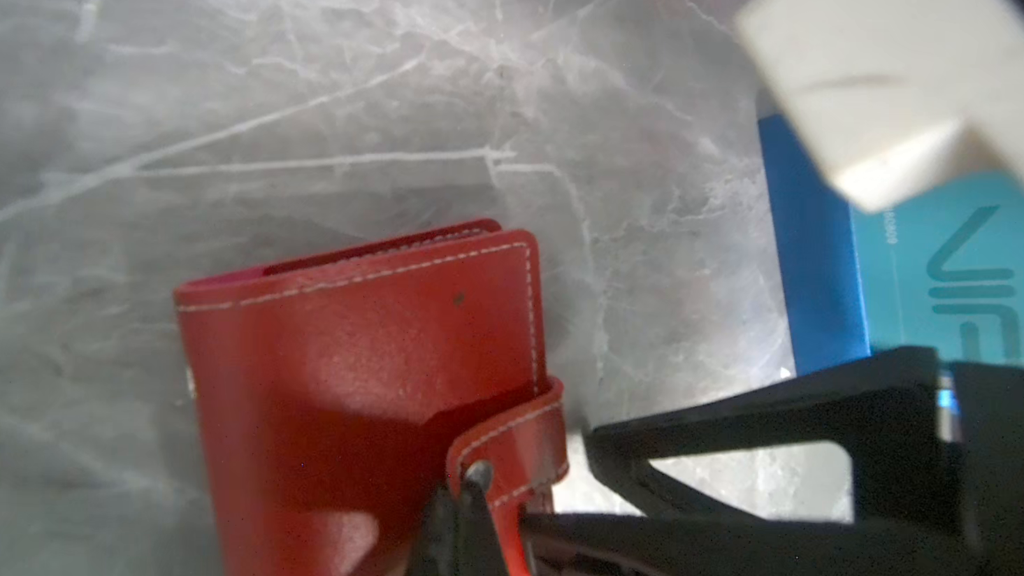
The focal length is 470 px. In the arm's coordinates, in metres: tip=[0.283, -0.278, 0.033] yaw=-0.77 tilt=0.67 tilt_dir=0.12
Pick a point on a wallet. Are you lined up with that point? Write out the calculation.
Wallet: at (368, 364)
Spot straight below the gripper: (418, 469)
Error right in the picture ≈ -0.019 m
Error up in the picture ≈ 0.029 m
Picture right, in the arm's axes = (cos(yaw), sin(yaw)) = (cos(-0.77), sin(-0.77)) = (0.718, -0.696)
Picture up, in the arm's axes = (-sin(yaw), cos(yaw)) = (0.696, 0.718)
Move = error right × picture right + error up × picture up = -0.019 × (0.718, -0.696) + 0.029 × (0.696, 0.718) = (0.007, 0.034) m
Goal = tip + move = (0.283, -0.278) + (0.007, 0.034) = (0.290, -0.244) m
Length of the move = √(0.007² + 0.034²) = 0.035 m
Lined up (within 0.02 m)? 0.035 ≥ 0.02, so no
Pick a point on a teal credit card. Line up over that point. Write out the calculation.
Teal credit card: at (969, 262)
Spot straight below the gripper: (418, 469)
Error right in the picture ≈ 0.175 m
Error up in the picture ≈ 0.045 m
Picture right, in the arm's axes = (cos(yaw), sin(yaw)) = (cos(-0.77), sin(-0.77)) = (0.718, -0.696)
Picture up, in the arm's axes = (-sin(yaw), cos(yaw)) = (0.696, 0.718)
Move = error right × picture right + error up × picture up = 0.175 × (0.718, -0.696) + 0.045 × (0.696, 0.718) = (0.157, -0.089) m
Goal = tip + move = (0.283, -0.278) + (0.157, -0.089) = (0.440, -0.367) m
Length of the move = √(0.157² + (-0.089)²) = 0.180 m
Lined up to begin with (within 0.02 m)? 0.180 ≥ 0.02, so no
